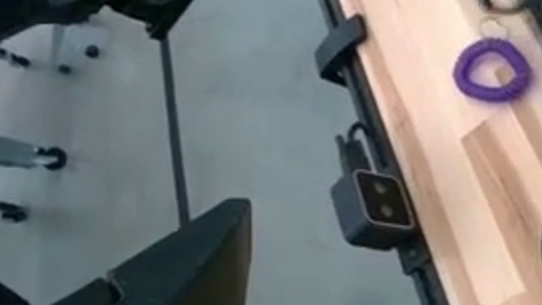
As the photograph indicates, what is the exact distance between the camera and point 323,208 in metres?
1.83

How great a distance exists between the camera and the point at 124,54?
10.741ft

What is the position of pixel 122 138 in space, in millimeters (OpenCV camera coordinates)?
(-672, -68, 3051)

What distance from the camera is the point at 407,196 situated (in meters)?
0.46

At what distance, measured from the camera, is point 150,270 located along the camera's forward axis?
0.08 meters

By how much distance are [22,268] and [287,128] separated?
220.3cm

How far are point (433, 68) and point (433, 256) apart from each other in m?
0.14

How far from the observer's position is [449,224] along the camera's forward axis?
422mm

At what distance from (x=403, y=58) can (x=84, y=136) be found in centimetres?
310.0

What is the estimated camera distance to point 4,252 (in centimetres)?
386.8

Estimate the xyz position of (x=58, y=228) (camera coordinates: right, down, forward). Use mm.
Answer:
(-1051, 374, 3382)

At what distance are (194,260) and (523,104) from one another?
35.7 cm

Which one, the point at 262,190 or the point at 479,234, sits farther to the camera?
the point at 262,190

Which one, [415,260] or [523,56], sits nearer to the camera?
[523,56]

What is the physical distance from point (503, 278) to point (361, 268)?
131.2 cm

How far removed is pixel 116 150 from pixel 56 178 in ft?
2.18

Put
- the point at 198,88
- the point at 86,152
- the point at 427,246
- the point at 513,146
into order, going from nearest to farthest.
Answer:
the point at 513,146
the point at 427,246
the point at 198,88
the point at 86,152

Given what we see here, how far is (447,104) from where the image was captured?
17.53 inches

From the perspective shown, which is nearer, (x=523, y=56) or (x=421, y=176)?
(x=523, y=56)

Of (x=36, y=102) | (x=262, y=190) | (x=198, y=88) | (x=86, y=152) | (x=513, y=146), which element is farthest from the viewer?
(x=36, y=102)

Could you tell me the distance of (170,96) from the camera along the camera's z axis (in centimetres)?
276.7

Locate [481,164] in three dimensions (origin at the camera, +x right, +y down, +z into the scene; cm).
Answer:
(13.8, 0.8, 41.2)

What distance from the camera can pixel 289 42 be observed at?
2158mm
